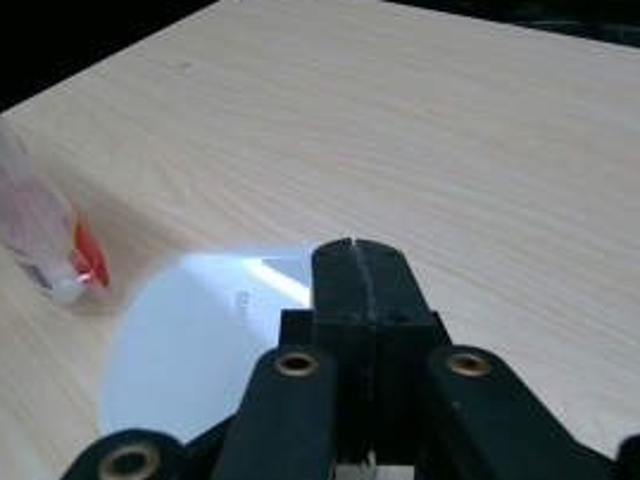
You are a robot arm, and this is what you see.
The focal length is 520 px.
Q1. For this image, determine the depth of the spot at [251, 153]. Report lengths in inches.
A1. Roughly 16.4 in

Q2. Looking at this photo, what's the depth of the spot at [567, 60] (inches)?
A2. Roughly 17.8 in

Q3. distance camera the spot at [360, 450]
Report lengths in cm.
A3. Roughly 8.4 cm

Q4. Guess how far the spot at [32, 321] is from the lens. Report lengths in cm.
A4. Roughly 32.0 cm

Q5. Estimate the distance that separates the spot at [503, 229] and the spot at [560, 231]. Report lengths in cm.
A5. Roughly 3.3 cm

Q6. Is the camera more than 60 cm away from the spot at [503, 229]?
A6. No

